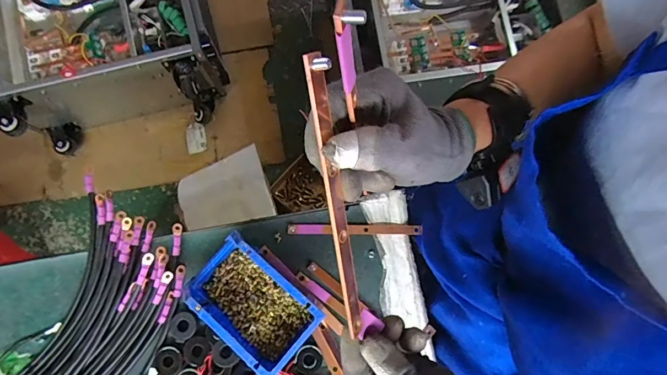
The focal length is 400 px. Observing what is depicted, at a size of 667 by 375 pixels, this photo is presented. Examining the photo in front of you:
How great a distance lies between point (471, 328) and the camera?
445 mm

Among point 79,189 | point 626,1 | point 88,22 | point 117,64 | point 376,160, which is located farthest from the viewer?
point 79,189

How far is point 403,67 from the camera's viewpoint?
115.5 centimetres

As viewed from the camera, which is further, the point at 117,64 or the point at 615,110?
the point at 117,64

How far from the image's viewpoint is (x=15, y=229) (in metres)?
1.286

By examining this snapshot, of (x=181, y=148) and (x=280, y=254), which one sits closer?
(x=280, y=254)

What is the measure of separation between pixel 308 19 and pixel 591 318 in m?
1.456

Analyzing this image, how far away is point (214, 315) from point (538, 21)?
3.781ft

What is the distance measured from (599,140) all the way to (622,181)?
3.8 centimetres

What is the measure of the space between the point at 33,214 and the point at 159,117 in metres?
0.507

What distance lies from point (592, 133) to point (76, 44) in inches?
50.60

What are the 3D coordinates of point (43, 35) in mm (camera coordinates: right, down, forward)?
(-847, -446, 1167)

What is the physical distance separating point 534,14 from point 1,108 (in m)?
1.479

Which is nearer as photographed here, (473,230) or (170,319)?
(473,230)

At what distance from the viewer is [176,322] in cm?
52.5

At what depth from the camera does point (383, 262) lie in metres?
0.557

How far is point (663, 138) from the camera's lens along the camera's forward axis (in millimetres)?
209

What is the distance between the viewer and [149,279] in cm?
53.2

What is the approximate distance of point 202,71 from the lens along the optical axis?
126.2 cm

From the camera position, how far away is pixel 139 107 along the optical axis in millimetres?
1354

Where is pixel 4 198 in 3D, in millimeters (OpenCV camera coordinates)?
(-1077, 35, 1305)

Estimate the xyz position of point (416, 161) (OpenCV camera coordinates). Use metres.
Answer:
(0.050, -0.016, 0.242)

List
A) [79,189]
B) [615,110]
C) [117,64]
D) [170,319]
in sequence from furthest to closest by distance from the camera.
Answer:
[79,189] > [117,64] > [170,319] > [615,110]
